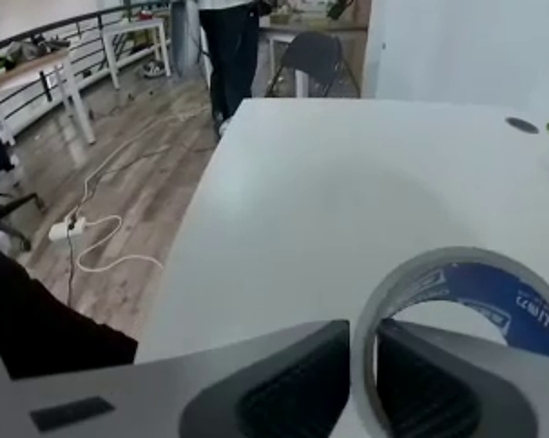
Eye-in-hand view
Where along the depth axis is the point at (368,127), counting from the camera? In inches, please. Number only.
13.9
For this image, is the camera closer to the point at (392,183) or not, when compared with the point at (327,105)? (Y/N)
Y
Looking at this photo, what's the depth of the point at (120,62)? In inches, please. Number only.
137.8
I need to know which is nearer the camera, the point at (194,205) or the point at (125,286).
point at (194,205)
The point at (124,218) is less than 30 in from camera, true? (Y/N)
N
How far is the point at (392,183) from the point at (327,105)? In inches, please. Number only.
8.8
